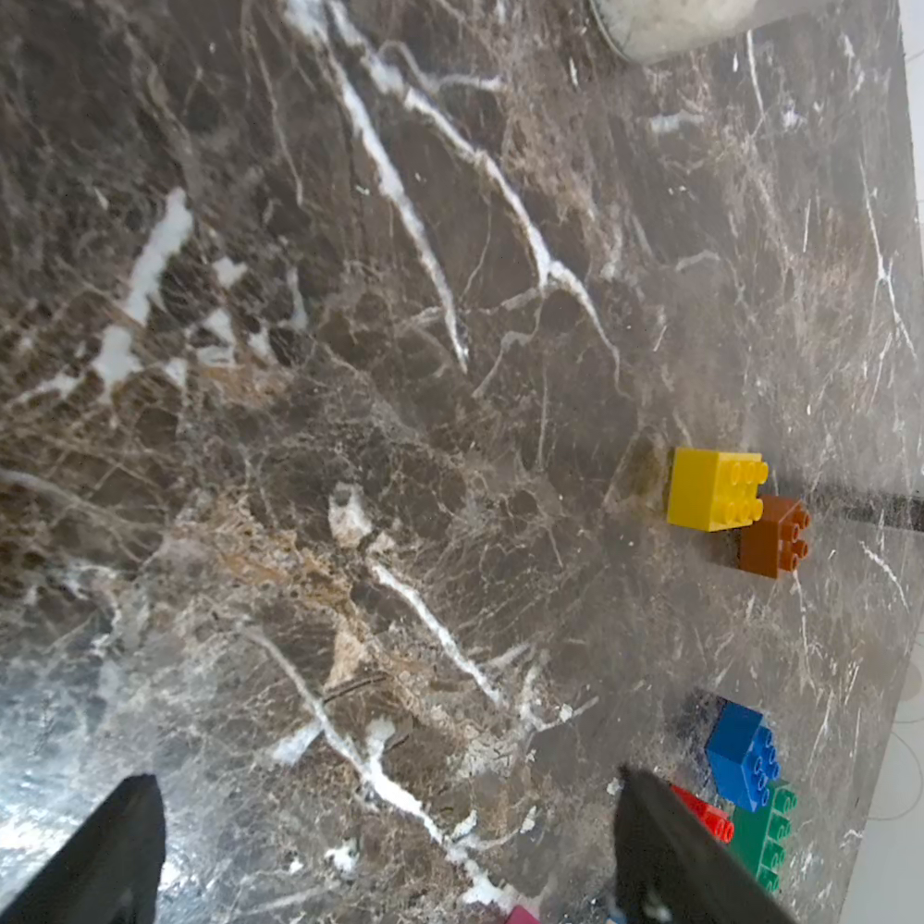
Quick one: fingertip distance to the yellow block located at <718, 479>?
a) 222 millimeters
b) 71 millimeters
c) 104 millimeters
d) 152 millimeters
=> a
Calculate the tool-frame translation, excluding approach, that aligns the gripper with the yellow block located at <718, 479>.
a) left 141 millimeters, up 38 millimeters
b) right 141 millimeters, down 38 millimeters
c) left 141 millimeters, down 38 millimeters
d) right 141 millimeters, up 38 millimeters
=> b
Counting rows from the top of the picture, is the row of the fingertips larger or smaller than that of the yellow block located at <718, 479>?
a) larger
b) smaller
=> a
